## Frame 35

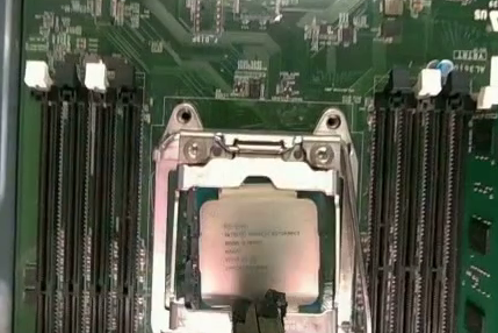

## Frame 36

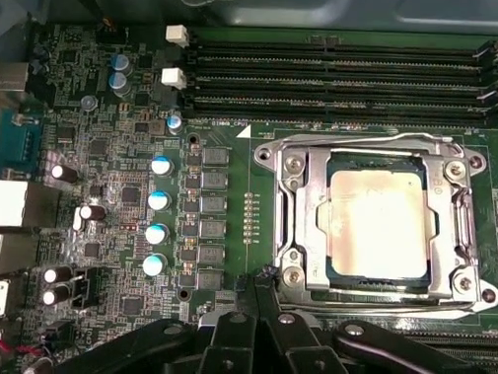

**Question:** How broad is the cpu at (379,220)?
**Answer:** Around 0.044 m across.

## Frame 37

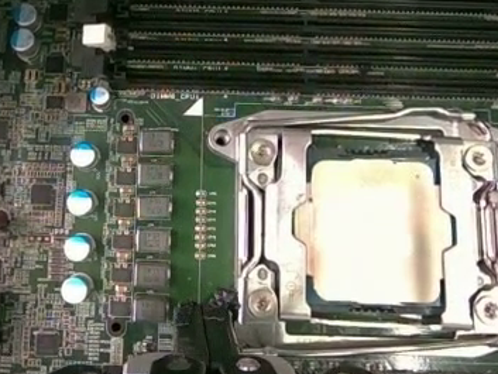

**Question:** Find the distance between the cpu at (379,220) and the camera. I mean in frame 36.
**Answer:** 0.161 m or so.

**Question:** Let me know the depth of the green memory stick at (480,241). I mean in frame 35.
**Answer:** Roughly 0.157 m.

